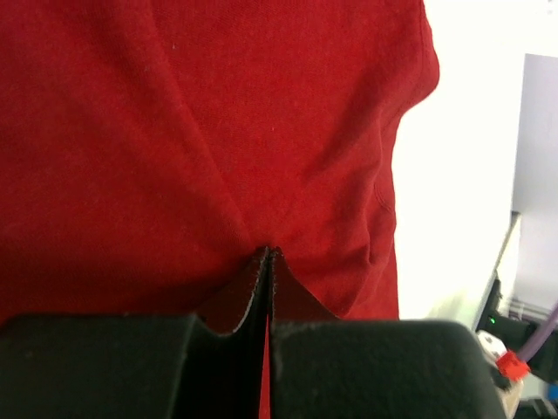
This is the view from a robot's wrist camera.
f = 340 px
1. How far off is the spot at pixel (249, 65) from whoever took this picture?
12.1 cm
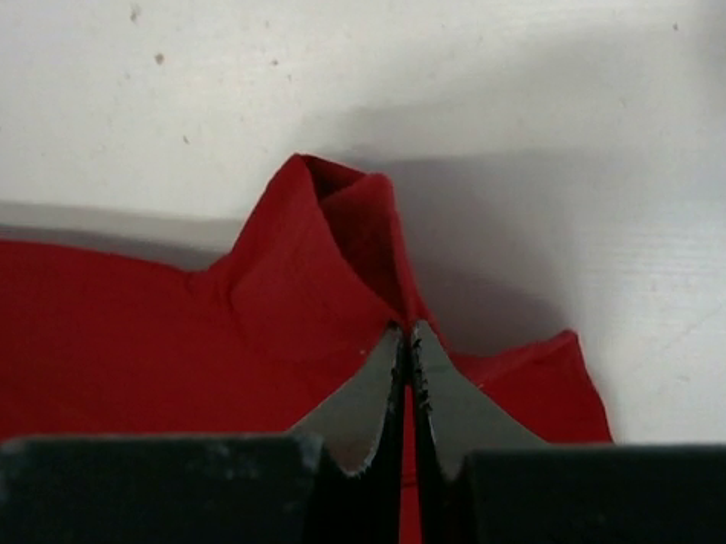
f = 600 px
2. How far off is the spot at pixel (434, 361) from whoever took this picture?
11.4 cm
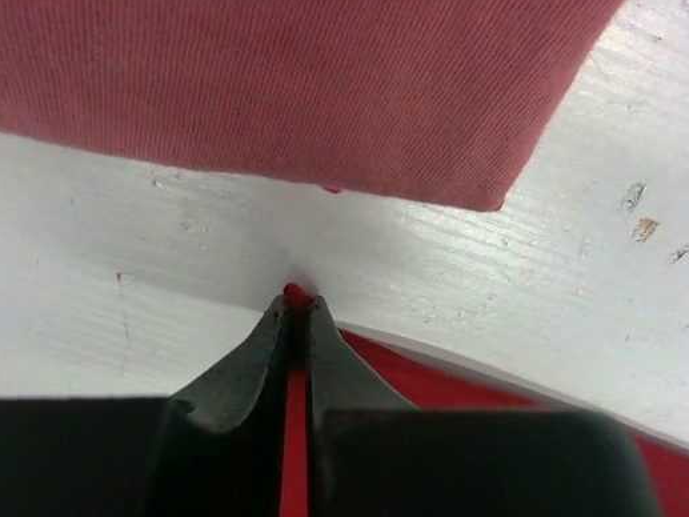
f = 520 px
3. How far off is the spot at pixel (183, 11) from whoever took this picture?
6.0 cm
